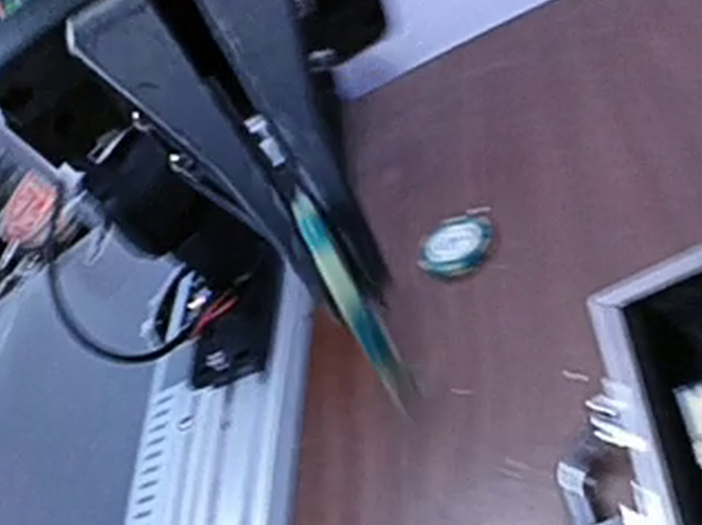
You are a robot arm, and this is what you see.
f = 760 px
How far away from the viewer does the spot at (213, 514) sit?
A: 42.5 cm
B: 62.7 cm
A
Give an estimate of the distance between the spot at (52, 18) and the spot at (197, 153).
A: 2.5 cm
B: 14.7 cm
C: 4.5 cm
D: 8.1 cm
C
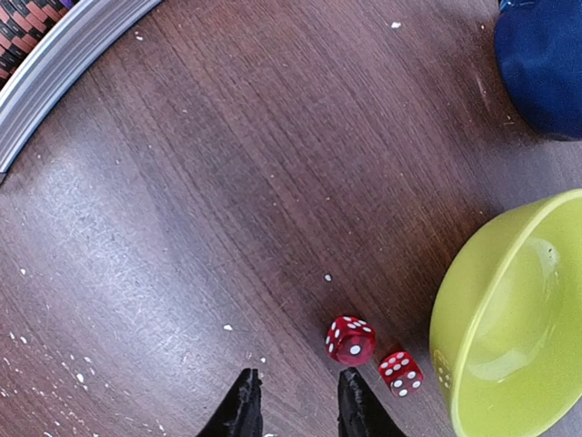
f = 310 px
How far away from the viewer does the spot at (494, 118) sit?
A: 6.0 cm
B: 12.4 cm
B
Give an estimate of the distance between the spot at (472, 76) and the spot at (83, 198).
A: 57.8 cm
B: 18.6 cm
C: 10.5 cm
D: 32.8 cm
B
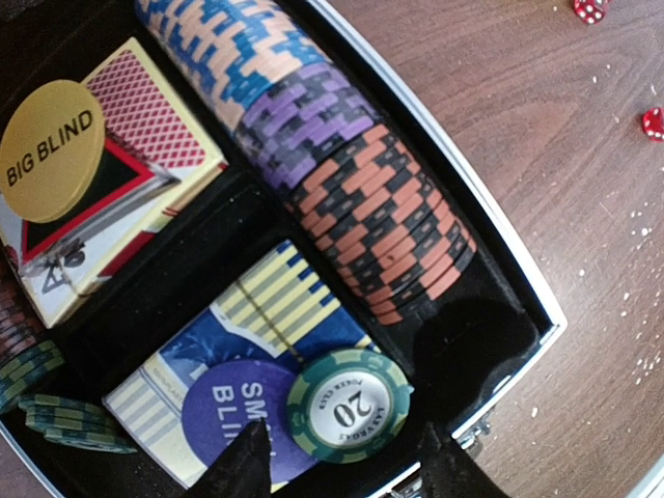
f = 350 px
How far away from the viewer does the spot at (489, 313) sit?
A: 20.7 cm
B: 12.2 cm
C: 35.3 cm
D: 60.0 cm
B
Give an estimate of the distance between the spot at (120, 16) and the spot at (186, 15).
A: 2.3 cm
B: 3.5 cm
B
